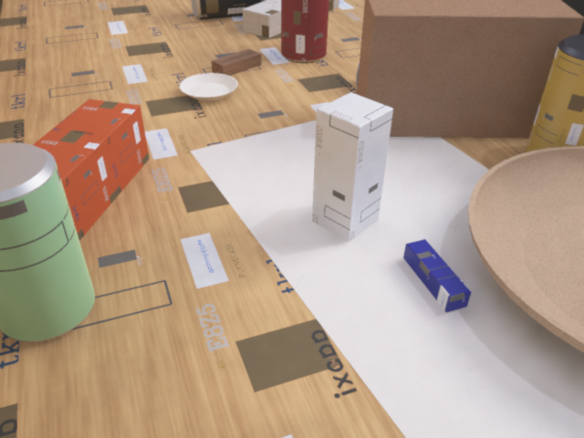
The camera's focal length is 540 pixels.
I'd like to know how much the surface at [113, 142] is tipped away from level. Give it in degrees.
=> 90°
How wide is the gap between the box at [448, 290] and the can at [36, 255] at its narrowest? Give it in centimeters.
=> 24.1 centimeters
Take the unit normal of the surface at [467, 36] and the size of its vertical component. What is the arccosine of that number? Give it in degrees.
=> 90°
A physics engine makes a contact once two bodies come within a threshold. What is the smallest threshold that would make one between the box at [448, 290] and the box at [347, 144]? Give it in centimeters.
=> 4.4 centimeters
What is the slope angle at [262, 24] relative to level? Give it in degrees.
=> 90°
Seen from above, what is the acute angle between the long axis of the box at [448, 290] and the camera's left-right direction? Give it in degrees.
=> 70°
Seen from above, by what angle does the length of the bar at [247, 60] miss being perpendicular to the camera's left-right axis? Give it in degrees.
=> 46°
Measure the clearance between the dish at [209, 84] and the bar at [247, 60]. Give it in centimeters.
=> 1.4 centimeters
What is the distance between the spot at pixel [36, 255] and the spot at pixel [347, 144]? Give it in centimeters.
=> 22.5 centimeters
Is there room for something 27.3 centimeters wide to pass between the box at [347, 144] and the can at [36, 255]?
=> no
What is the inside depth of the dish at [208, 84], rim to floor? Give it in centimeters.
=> 0.9 centimeters
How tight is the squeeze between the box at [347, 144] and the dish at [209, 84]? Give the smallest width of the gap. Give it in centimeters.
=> 24.3 centimeters
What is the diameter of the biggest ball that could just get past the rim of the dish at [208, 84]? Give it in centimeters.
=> 7.0 centimeters
